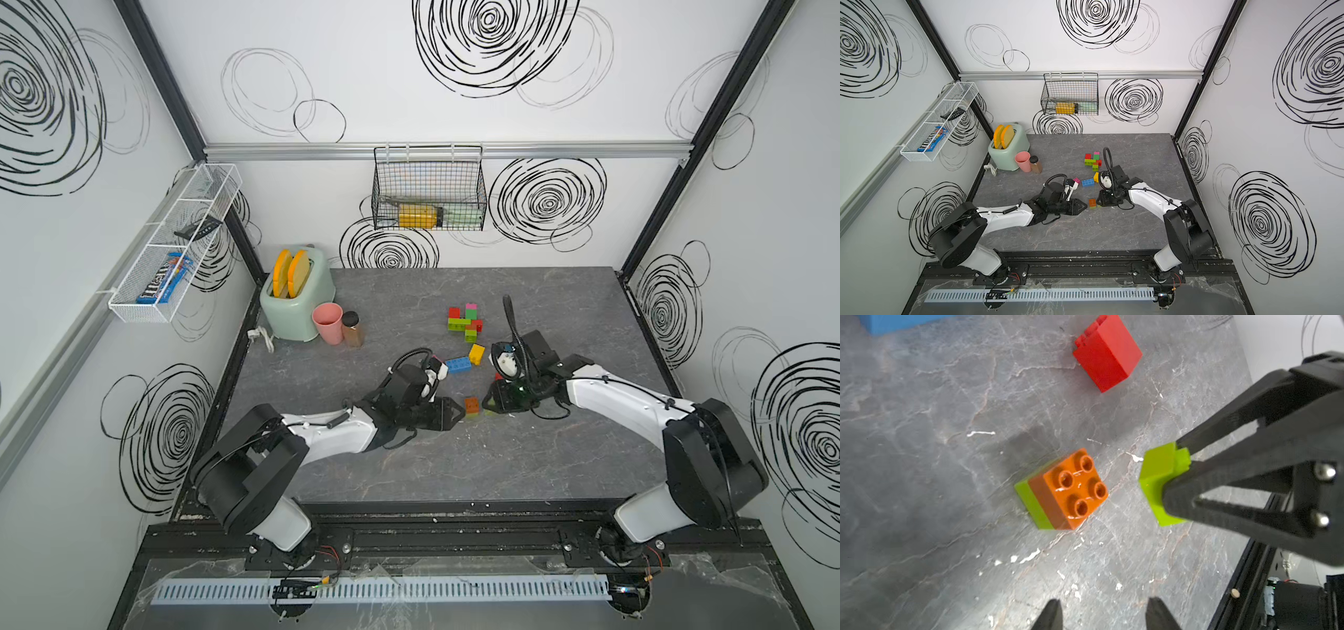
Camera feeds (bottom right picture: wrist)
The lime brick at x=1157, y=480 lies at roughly 5 inches from the camera.
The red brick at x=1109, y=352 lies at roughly 7 inches from the camera.
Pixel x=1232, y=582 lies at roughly 12 inches from the camera.
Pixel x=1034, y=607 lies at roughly 6 inches from the camera.
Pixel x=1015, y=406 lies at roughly 6 inches from the camera.
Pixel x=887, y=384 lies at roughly 5 inches from the camera.
